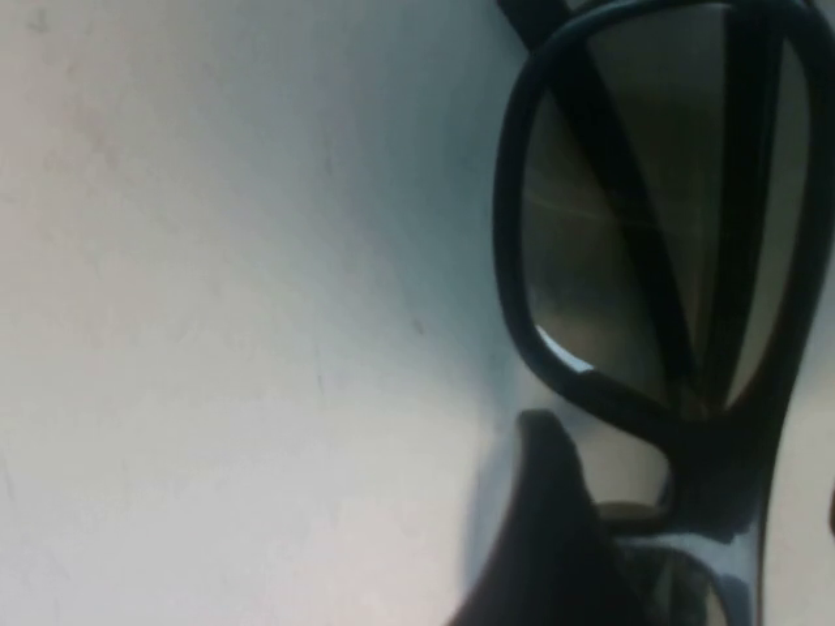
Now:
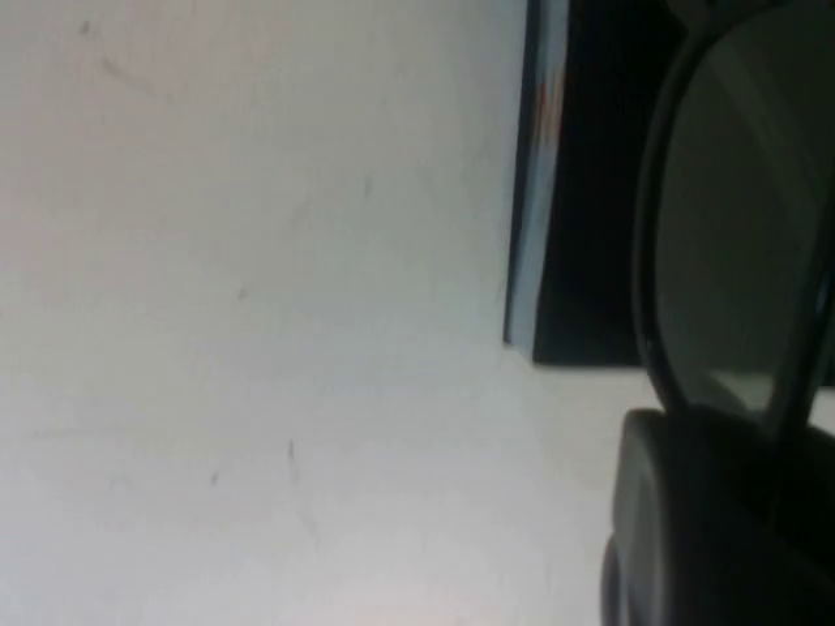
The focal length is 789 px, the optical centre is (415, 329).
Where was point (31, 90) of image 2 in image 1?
out of view
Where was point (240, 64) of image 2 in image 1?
out of view
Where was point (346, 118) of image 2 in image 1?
out of view
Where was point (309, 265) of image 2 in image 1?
out of view
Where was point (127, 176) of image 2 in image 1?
out of view
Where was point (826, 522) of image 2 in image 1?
on the gripper
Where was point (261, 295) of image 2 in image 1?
out of view
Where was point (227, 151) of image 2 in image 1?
out of view
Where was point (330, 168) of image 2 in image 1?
out of view
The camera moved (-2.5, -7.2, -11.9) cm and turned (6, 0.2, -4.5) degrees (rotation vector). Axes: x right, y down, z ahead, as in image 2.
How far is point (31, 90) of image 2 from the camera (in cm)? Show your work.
Same point in image 1: out of view, so can't triangulate
Depth ≈ 23.1 cm
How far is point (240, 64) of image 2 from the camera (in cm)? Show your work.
Same point in image 1: out of view, so can't triangulate
Depth ≈ 23.1 cm
